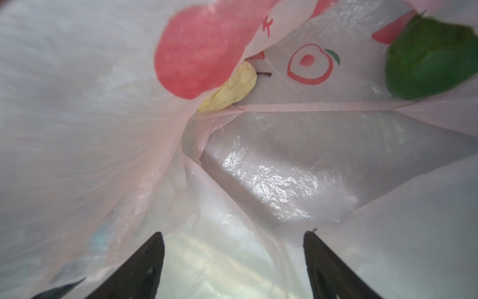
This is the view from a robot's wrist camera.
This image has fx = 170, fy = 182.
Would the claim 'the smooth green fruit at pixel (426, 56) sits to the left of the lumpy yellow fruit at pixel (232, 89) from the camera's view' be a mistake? yes
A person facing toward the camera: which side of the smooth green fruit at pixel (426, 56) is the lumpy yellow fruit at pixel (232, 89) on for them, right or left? right
